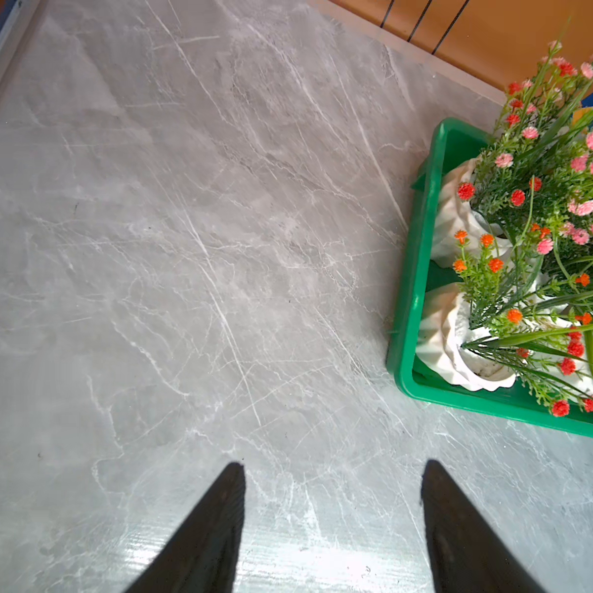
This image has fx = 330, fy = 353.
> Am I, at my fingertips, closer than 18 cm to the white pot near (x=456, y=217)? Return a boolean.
False
